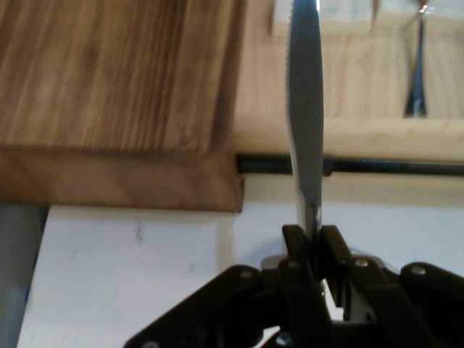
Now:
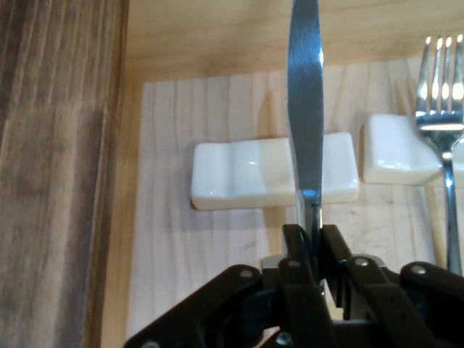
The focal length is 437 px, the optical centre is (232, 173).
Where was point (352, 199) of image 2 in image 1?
[366, 33]
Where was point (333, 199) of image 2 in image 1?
[354, 32]
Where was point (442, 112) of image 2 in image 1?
out of view
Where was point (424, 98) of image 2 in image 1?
out of view
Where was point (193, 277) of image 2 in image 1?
[267, 67]
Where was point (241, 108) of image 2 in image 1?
out of view
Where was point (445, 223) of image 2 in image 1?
[417, 46]
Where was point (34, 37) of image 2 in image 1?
out of view
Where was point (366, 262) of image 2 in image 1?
on the gripper
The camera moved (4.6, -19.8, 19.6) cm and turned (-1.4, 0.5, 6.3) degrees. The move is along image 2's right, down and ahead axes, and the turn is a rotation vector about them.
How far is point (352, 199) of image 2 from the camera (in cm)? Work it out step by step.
Match in image 1: (366, 33)
Lens distortion: small
With the camera's turn undone = (366, 33) rotated by (1.4, -0.5, -6.3) degrees = (346, 8)
Shift in y = 8 - 199 = -191 px
Pixels from centre = 8 - 173 = -165 px
Depth = (focal length * move down - pixels from centre * move ahead) / shift = (437 * (-19.8) - (-165) * 19.6) / (-191) = (-8652.6 - (-3234)) / (-191) = -5418.6 / (-191) = 28.4 cm
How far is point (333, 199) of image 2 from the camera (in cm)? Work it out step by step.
Match in image 1: (354, 32)
Lens distortion: small
With the camera's turn undone = (354, 32) rotated by (1.4, -0.5, -6.3) degrees = (334, 8)
Shift in y = 8 - 199 = -191 px
Pixels from centre = 8 - 173 = -165 px
Depth = (focal length * move down - pixels from centre * move ahead) / shift = (437 * (-19.8) - (-165) * 19.6) / (-191) = (-8652.6 - (-3234)) / (-191) = -5418.6 / (-191) = 28.4 cm
